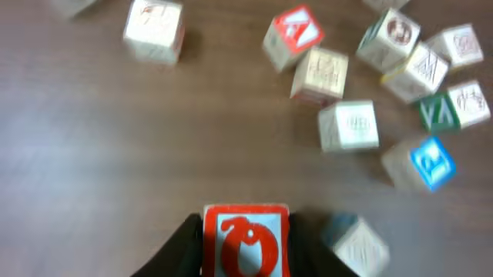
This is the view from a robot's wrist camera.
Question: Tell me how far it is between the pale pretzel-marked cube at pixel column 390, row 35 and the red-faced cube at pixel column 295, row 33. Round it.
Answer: 8 cm

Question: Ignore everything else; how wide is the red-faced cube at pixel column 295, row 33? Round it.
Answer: 4 cm

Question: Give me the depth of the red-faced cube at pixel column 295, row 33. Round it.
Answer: 18 cm

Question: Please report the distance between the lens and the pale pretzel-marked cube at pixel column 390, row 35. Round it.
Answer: 19 cm

